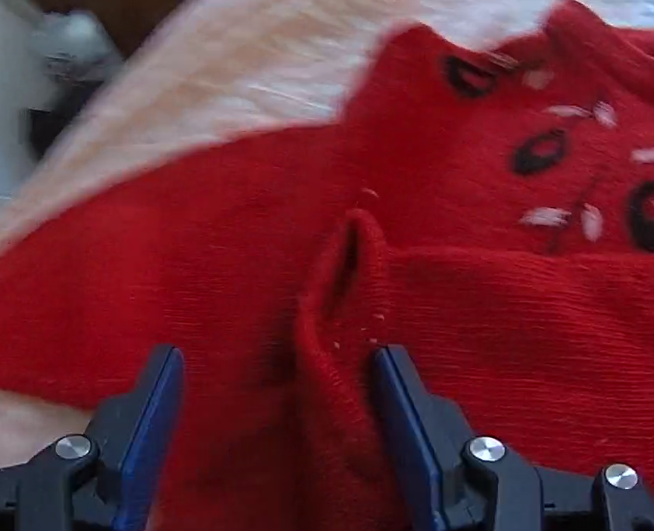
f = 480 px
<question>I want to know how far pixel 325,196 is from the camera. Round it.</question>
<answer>approx. 18 cm</answer>
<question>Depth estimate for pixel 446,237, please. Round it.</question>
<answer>approx. 16 cm</answer>
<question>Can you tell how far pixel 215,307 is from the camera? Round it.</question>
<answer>approx. 17 cm</answer>
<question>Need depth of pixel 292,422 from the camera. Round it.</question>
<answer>approx. 14 cm</answer>
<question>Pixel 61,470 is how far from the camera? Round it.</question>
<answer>approx. 7 cm</answer>
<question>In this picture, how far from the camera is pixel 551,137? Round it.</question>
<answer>approx. 17 cm</answer>
